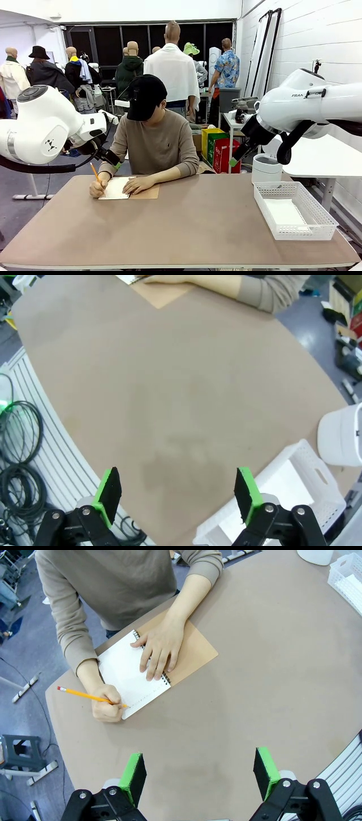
- Please tell me the depth of the spot at x=58, y=368 as seen from the camera.
- 45.3 centimetres.
- Please tell me the depth of the spot at x=249, y=420 as seen from the camera.
- 42.8 centimetres.
- Please tell me the depth of the spot at x=88, y=323 as seen from the camera.
- 47.3 centimetres.
- Please tell me the depth of the basket at x=308, y=470 as seen from the camera.
- 38.2 centimetres.
- Please tell me the depth of the spot at x=72, y=473 as seen from the camera.
- 54.6 centimetres.
- Please tell me the depth of the spot at x=151, y=343 as seen from the camera.
- 45.9 centimetres.
- If I'm looking through this camera, how far away is the spot at x=99, y=286?
- 49.6 centimetres.
- Camera-to-spot at x=109, y=293 range?
- 48.8 centimetres.
